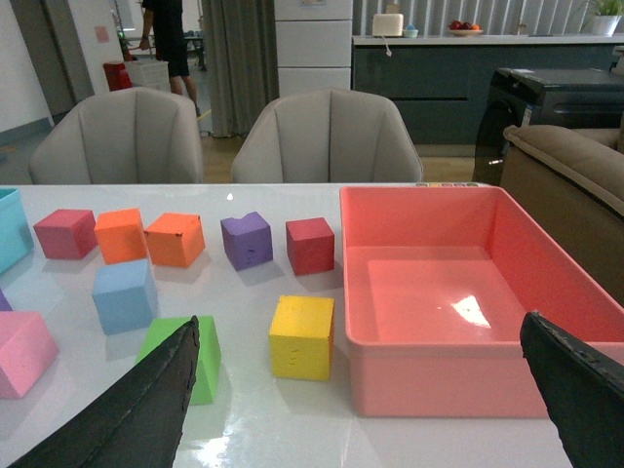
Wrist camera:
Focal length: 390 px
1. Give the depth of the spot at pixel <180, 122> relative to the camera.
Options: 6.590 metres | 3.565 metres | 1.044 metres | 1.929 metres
1.044 metres
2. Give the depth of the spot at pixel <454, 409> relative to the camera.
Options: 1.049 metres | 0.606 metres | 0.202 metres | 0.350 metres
0.350 metres
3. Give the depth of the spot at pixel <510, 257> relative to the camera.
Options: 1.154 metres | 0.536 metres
0.536 metres
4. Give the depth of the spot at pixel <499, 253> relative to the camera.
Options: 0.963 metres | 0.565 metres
0.565 metres
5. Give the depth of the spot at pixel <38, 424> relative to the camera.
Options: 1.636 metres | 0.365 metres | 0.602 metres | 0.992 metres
0.365 metres
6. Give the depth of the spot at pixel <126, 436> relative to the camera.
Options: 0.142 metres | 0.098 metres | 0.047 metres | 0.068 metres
0.068 metres
